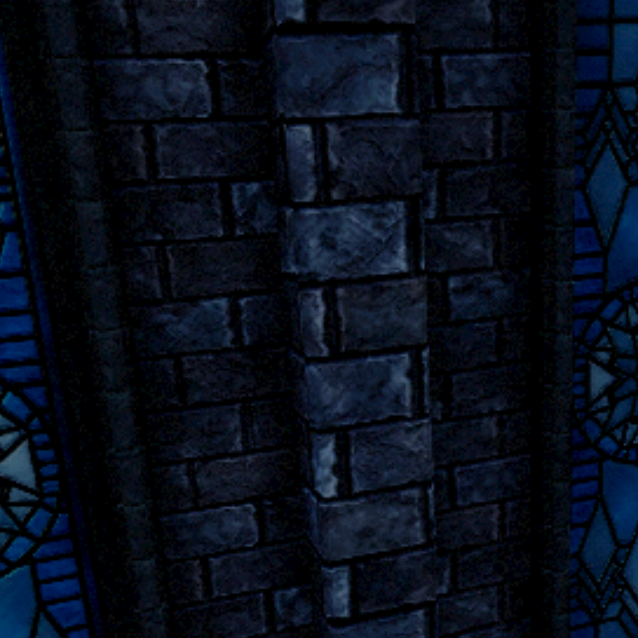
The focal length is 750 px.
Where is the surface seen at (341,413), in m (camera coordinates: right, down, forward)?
(0.08, 0.33, 2.48)

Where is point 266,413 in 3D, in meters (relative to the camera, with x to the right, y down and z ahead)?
(-0.19, 0.36, 2.70)

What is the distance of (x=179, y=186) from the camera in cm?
254

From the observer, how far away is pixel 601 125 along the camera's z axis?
319cm

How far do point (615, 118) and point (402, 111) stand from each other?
1.25m

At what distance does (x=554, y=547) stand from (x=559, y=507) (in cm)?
18

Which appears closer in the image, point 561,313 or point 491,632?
point 561,313

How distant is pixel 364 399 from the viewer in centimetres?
250

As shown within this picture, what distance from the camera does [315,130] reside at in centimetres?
236

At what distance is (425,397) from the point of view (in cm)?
256

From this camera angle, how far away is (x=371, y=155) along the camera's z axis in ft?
7.94

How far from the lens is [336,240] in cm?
242

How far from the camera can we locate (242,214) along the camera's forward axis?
2.60 meters

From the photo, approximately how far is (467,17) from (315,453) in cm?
159

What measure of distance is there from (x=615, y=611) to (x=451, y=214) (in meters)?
2.19

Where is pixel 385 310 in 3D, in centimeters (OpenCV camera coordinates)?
(22, -1, 249)

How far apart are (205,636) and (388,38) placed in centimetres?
217

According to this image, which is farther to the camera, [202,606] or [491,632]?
[491,632]

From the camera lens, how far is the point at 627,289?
3.32m

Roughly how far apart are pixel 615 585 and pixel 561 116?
2.23 m
